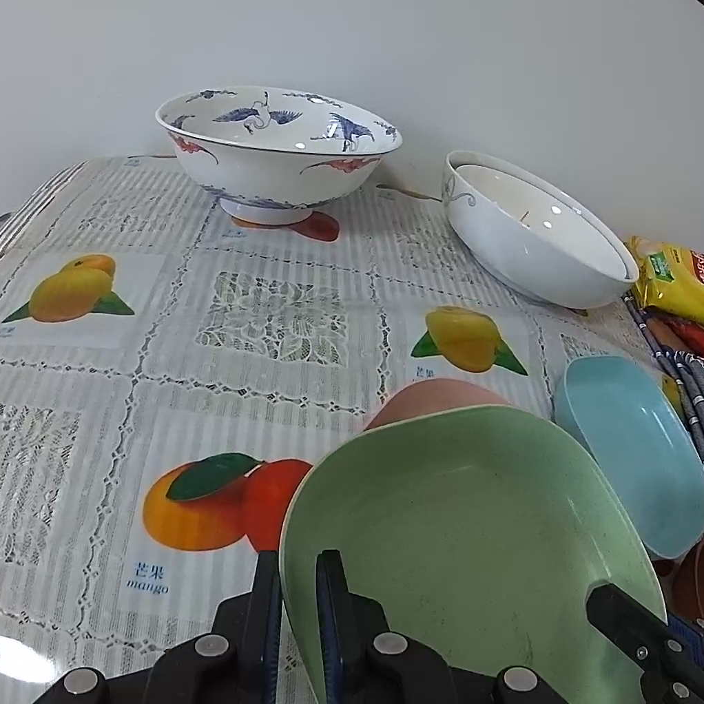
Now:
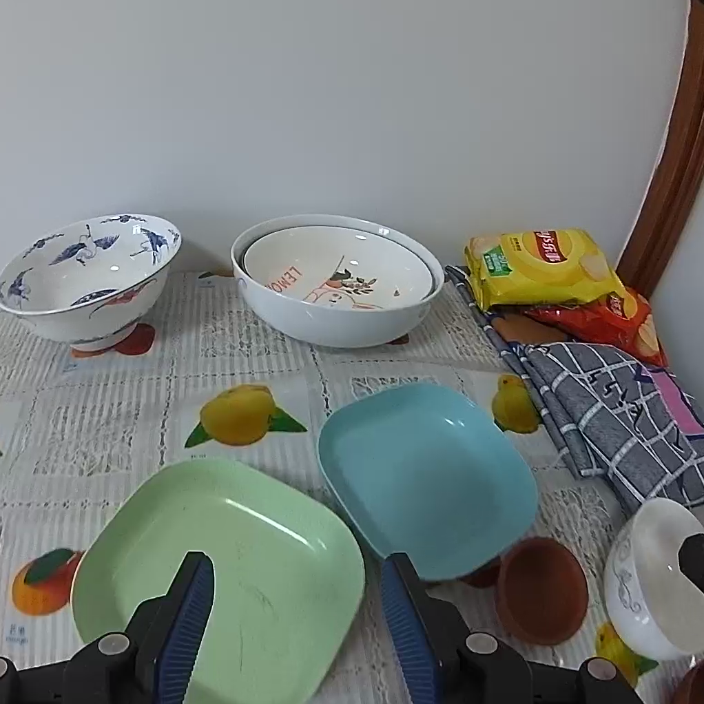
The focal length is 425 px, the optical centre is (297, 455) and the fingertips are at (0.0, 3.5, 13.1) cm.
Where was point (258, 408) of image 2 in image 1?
[487, 335]
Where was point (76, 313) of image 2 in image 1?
[289, 160]
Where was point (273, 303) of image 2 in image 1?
[502, 229]
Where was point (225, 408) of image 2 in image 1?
[453, 325]
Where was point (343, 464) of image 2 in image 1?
[577, 421]
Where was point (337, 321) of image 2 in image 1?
[552, 270]
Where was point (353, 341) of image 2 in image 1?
[559, 296]
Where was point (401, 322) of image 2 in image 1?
[605, 293]
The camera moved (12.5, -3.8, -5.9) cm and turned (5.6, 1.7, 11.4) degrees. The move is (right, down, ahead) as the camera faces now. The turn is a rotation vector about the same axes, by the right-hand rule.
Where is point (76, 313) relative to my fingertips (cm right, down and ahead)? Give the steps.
Match in image 1: (289, 160)
Lens distortion: too large to triangulate
Depth ≈ 27.6 cm
Right of the camera ≈ -16.7 cm
Down from the camera ≈ -10.7 cm
From the fingertips = (right, down, depth) - fingertips = (-16.7, -10.7, 27.6) - (0.0, 3.5, 13.1) = (-16.7, -14.2, 14.5) cm
Would closing now pinch that exact spot? no
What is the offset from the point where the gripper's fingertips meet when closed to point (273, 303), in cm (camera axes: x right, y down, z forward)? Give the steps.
Match in image 1: (502, 229)
Lens distortion: too large to triangulate
Depth ≈ 31.4 cm
Right of the camera ≈ -1.8 cm
Down from the camera ≈ -11.8 cm
From the fingertips = (right, down, depth) - fingertips = (-1.8, -11.8, 31.4) - (0.0, 3.5, 13.1) = (-1.8, -15.3, 18.3) cm
Would closing now pinch that exact spot? no
